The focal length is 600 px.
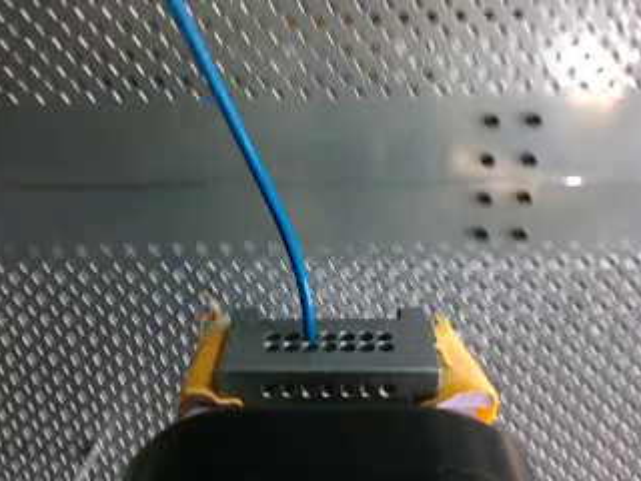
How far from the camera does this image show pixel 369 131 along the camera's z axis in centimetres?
45.7

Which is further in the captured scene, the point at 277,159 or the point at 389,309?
the point at 389,309

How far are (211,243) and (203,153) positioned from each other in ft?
0.243

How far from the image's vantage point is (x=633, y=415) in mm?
531

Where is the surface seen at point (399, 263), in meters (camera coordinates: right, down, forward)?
(0.065, 0.019, 0.492)

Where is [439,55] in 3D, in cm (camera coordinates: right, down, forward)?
(8.5, -13.3, 43.8)

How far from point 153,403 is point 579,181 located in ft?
1.345

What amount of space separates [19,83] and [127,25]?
9.6cm

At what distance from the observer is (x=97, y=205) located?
1.596 ft

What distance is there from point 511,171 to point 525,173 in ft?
0.035

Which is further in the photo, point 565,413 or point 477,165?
point 565,413

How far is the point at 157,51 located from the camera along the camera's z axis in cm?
44.6

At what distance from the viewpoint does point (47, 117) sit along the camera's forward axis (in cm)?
46.5

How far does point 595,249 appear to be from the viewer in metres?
0.481

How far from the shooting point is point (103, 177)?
0.478 metres

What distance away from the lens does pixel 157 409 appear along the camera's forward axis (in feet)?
1.807
